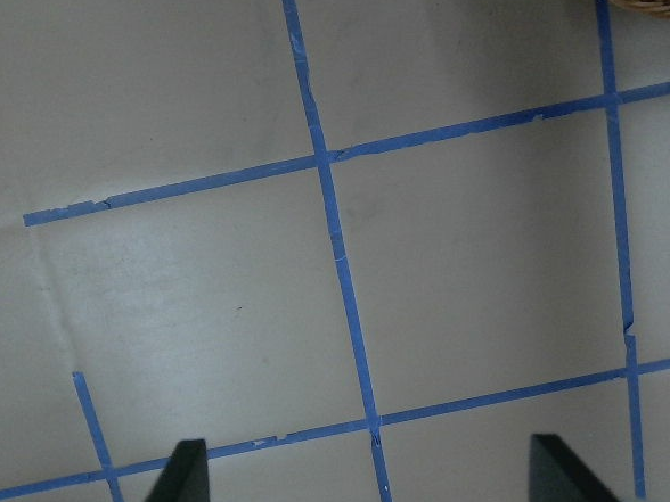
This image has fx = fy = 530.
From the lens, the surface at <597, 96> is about 42.7 centimetres away.
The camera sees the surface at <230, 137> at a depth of 42.2 centimetres.
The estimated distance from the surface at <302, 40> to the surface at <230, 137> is 9.3 centimetres.
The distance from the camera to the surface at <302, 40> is 41.0 centimetres.
